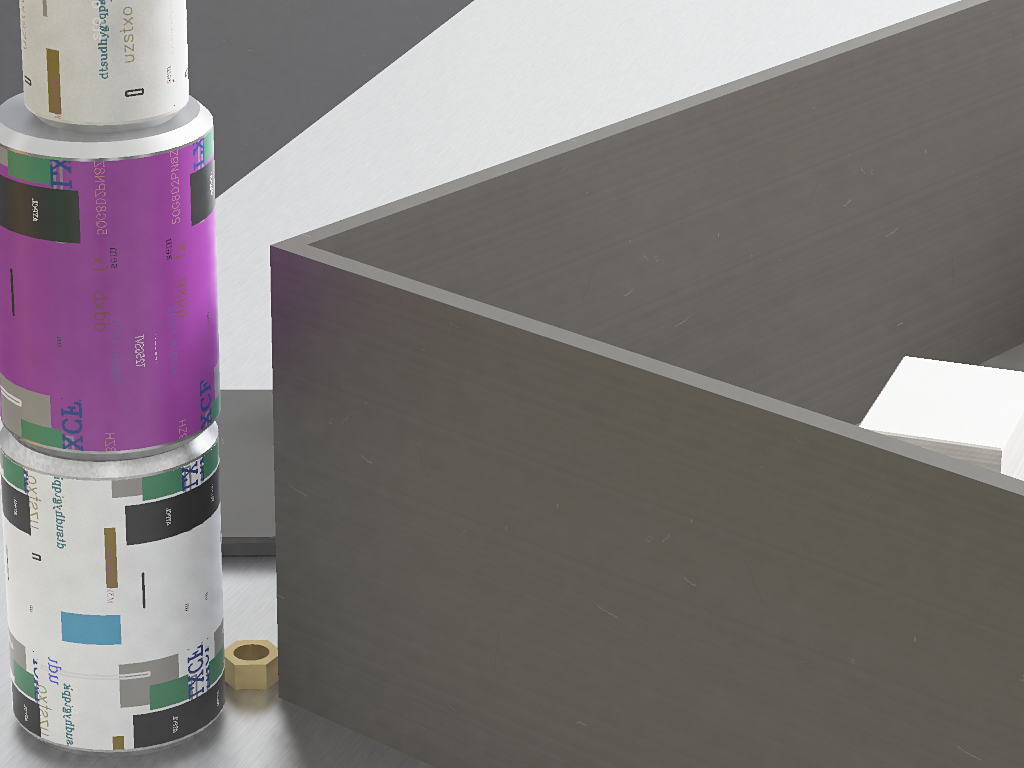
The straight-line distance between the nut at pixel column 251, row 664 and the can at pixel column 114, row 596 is 9 centimetres.
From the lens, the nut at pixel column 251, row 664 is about 120 centimetres away.
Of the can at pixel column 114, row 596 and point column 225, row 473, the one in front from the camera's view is the can at pixel column 114, row 596.
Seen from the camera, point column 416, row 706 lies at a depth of 116 centimetres.
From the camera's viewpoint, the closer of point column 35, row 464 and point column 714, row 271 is point column 35, row 464.
